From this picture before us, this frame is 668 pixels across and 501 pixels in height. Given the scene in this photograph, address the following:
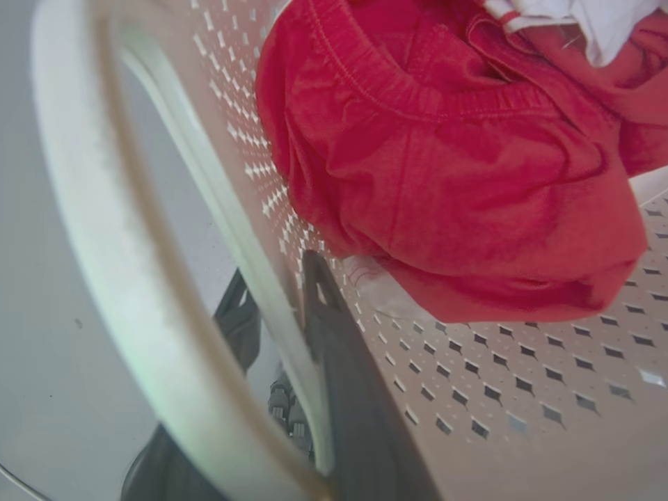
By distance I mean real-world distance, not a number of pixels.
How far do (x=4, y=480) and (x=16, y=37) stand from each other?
2.043ft

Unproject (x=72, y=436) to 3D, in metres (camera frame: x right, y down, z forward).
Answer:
(-0.385, 0.278, 0.457)

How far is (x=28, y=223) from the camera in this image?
0.39 m

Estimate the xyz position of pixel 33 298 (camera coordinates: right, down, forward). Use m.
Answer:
(-0.409, 0.067, 0.413)

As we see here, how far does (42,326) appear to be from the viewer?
422 mm

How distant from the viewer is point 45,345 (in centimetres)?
42.8

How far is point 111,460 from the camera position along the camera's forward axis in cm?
45.7

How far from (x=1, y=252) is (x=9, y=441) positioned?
306 millimetres

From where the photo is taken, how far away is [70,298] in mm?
414

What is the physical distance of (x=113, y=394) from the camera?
1.452 feet

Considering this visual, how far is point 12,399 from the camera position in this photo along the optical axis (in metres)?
0.44

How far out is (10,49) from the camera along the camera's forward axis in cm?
34.0

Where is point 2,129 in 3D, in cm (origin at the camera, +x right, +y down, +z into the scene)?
(-41.0, -15.1, 36.0)

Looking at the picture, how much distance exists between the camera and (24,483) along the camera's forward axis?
47.3cm
